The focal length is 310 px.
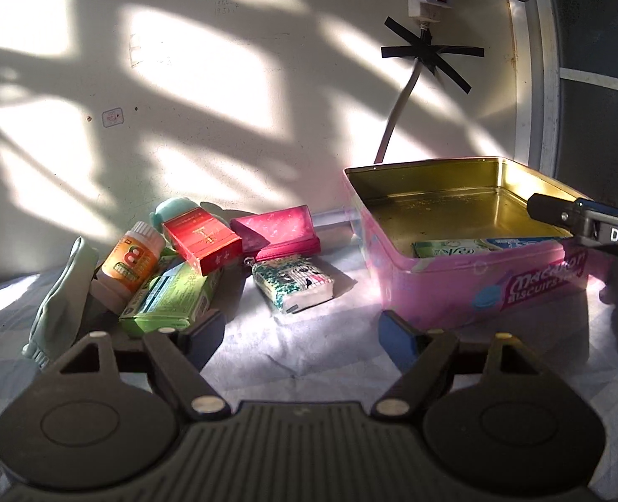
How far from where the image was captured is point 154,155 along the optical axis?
0.403 meters

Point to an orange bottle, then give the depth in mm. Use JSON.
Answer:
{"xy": [131, 262], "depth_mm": 296}

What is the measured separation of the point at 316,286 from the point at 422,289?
0.329ft

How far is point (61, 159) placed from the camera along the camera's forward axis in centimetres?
35.5

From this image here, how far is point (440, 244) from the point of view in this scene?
0.987 ft

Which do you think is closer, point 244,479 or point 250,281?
point 244,479

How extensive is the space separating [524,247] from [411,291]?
0.337 ft

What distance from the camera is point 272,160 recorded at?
0.456m

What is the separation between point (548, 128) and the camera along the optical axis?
484 mm

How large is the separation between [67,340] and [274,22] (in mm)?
461

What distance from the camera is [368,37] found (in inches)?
15.58

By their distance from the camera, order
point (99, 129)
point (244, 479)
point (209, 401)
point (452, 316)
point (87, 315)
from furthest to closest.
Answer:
point (99, 129) → point (87, 315) → point (452, 316) → point (209, 401) → point (244, 479)

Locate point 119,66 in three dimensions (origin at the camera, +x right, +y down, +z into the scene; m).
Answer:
(-0.266, -0.259, 0.323)

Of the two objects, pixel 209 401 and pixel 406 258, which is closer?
pixel 209 401

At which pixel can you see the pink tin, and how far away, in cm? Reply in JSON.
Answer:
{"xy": [476, 283], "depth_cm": 22.0}

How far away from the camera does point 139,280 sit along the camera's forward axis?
304 mm

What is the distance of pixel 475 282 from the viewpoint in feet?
0.719

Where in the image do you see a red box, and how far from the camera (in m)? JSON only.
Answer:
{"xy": [202, 237], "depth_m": 0.324}

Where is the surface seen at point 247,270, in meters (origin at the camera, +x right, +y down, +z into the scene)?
(-0.072, 0.023, 0.364)

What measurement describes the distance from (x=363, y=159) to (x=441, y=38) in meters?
0.273
